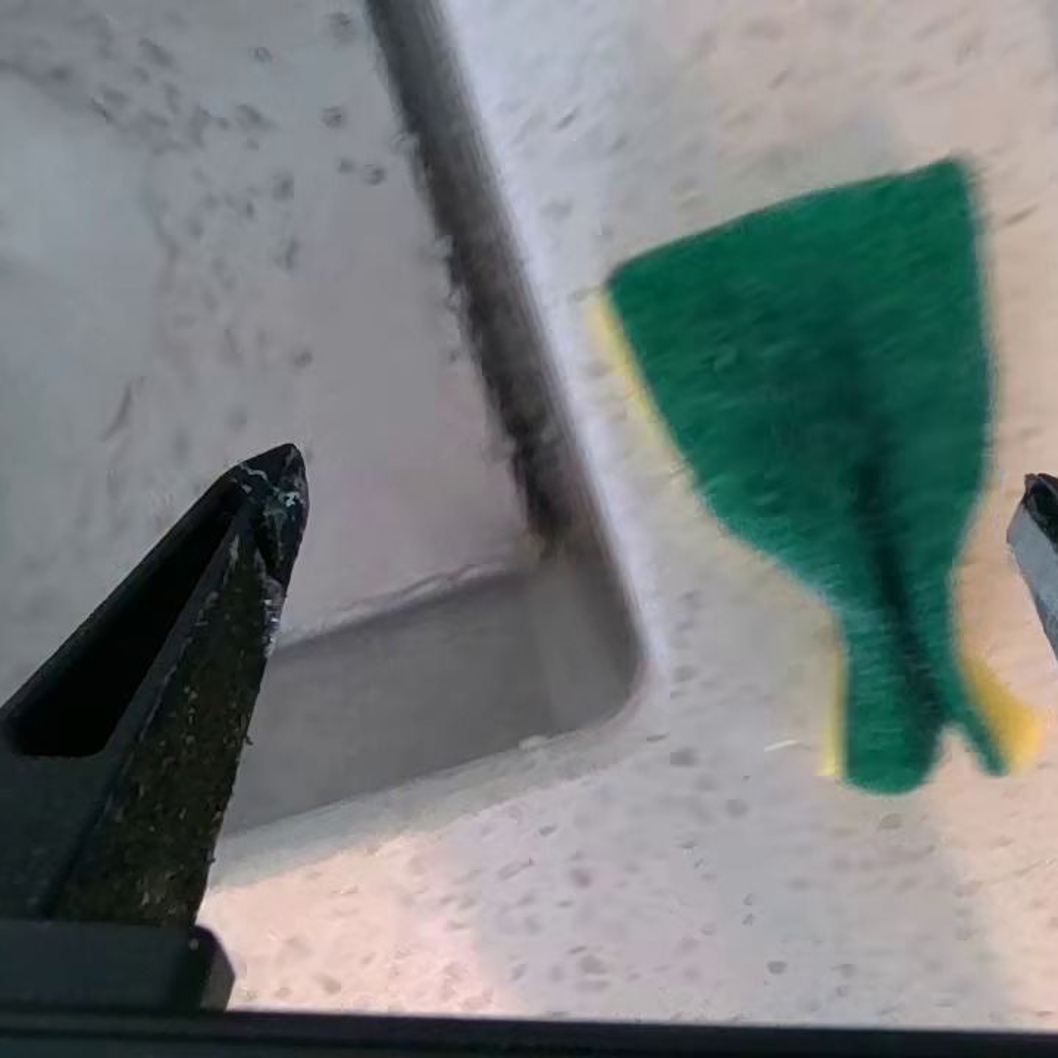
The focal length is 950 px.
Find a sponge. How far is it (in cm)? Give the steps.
Position in the image: (828, 426)
Endpoints: (773, 204), (887, 792)
Span in pixels = sqrt((887 - 773)^2 + (792 - 204)^2) = 599 px
Physical span ≈ 9.7 cm
Depth = focal length * physical span / span in pixels = 950 * 9.7 / 599 = 15.4 cm
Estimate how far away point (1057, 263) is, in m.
0.166
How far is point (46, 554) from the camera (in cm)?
36.5
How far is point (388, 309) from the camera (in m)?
0.365
